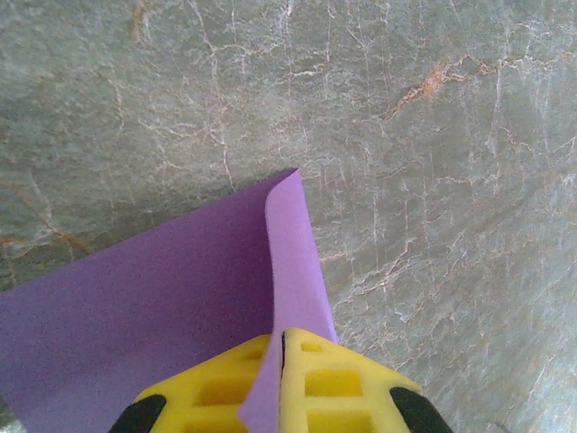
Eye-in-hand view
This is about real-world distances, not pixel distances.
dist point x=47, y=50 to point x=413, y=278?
6.4 in
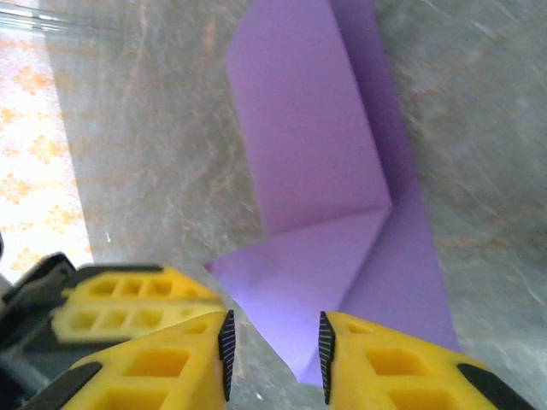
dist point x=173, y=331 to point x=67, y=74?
24.0 in
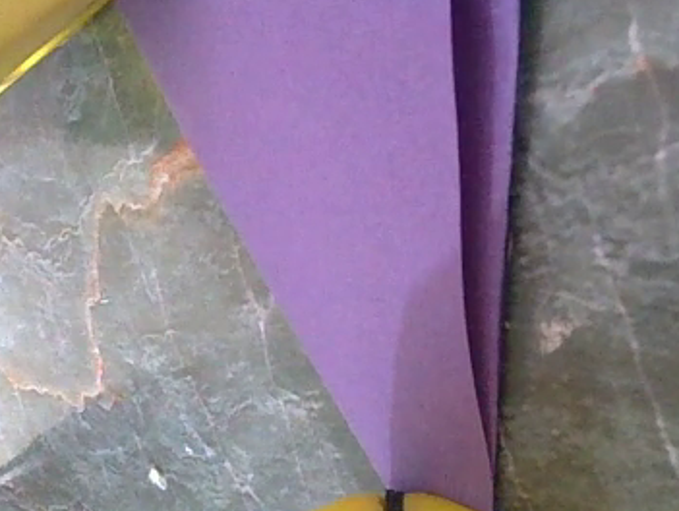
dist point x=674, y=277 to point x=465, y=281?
0.8 in
